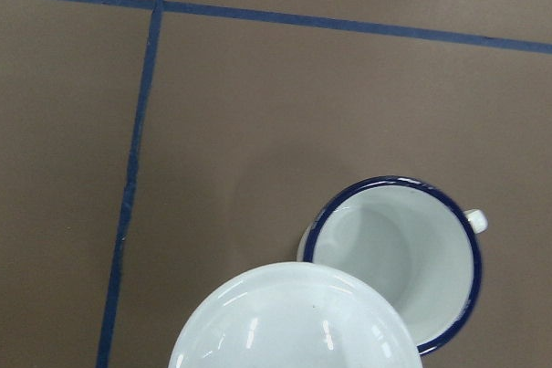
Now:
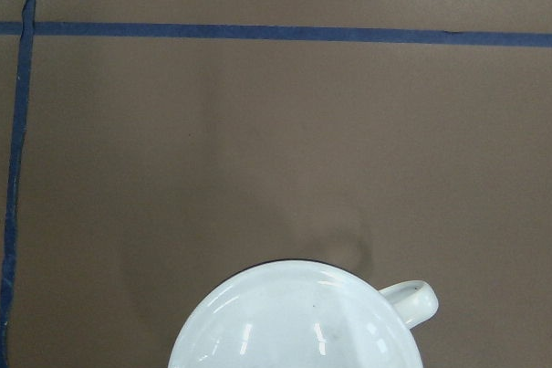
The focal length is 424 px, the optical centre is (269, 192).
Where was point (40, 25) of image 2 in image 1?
[169, 3]
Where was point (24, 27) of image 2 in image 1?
[156, 4]
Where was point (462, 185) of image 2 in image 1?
[495, 152]
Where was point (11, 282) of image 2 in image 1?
[130, 206]
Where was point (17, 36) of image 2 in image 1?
[150, 10]
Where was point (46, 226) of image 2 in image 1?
[164, 161]
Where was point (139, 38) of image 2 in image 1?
[247, 21]
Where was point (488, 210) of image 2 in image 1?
[515, 173]
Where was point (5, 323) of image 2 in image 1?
[123, 239]
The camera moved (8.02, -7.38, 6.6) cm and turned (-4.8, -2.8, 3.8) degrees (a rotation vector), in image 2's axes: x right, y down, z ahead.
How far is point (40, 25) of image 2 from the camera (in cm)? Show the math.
Same point in image 1: (169, 3)
Lens distortion: small
With the camera's turn undone = (169, 3) rotated by (4.8, 2.8, -3.8) degrees = (173, -32)
Shift in x = 173 - 40 = 133 px
Pixels from centre = 173 - 269 = -96 px
Depth = (focal length * move right - pixels from centre * move ahead) / shift = (424 * 8.02 - (-96) * 6.6) / 133 = (3400.48 - (-633.6)) / 133 = 4034.08 / 133 = 30.3 cm
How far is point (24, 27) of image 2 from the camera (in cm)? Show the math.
Same point in image 1: (156, 4)
Lens distortion: small
With the camera's turn undone = (156, 4) rotated by (4.8, 2.8, -3.8) degrees = (160, -30)
Shift in x = 160 - 24 = 136 px
Pixels from centre = 160 - 269 = -109 px
Depth = (focal length * move right - pixels from centre * move ahead) / shift = (424 * 8.02 - (-109) * 6.6) / 136 = (3400.48 - (-719.4)) / 136 = 4119.88 / 136 = 30.3 cm
